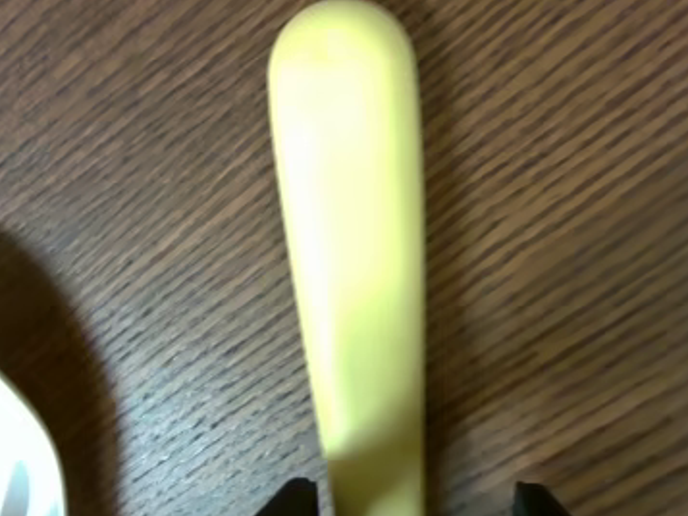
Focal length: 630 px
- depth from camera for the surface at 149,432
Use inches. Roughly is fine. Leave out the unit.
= 5
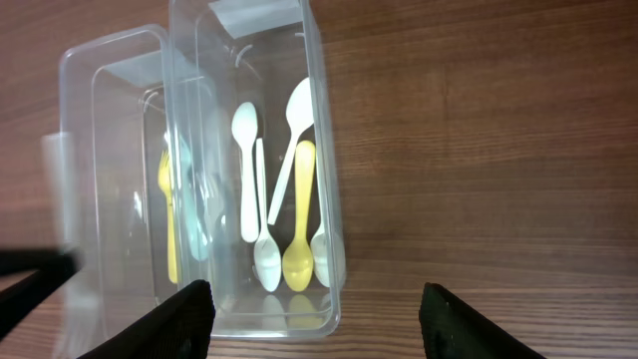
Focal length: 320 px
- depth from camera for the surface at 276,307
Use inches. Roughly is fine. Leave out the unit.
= 12
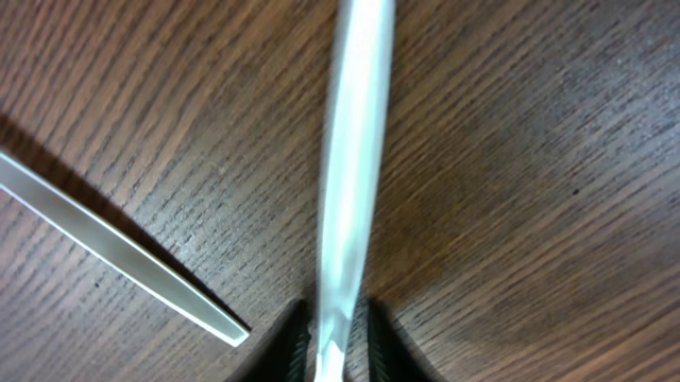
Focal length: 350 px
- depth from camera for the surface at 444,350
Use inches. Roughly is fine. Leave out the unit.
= 4
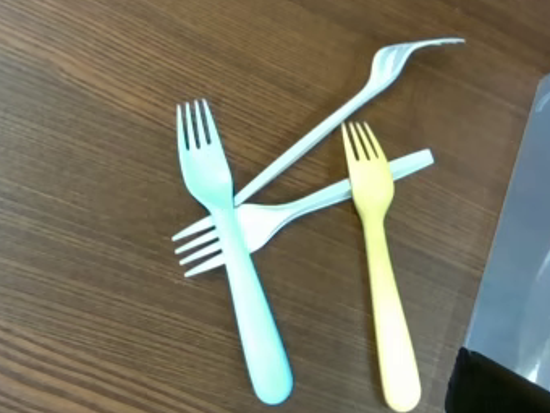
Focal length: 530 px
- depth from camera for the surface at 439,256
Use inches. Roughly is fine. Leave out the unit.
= 13
